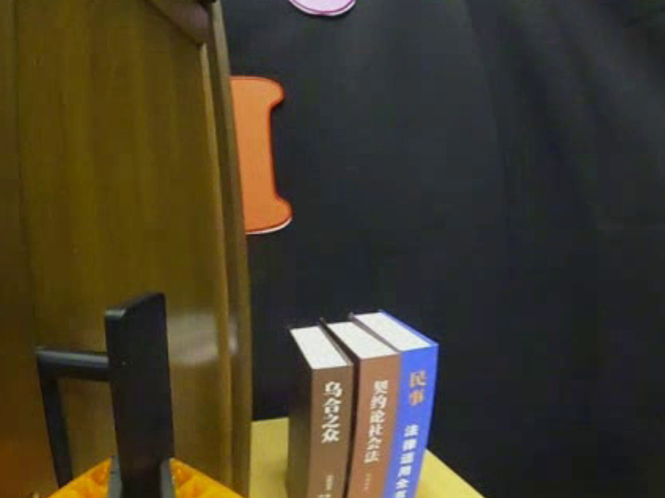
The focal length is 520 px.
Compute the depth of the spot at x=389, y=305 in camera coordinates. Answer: 0.964 m
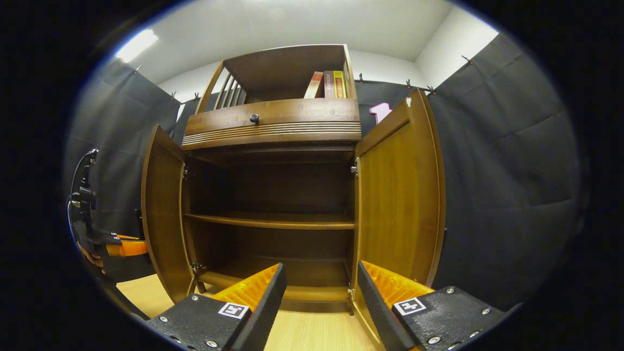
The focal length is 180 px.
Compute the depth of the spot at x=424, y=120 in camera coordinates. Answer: 0.152 m
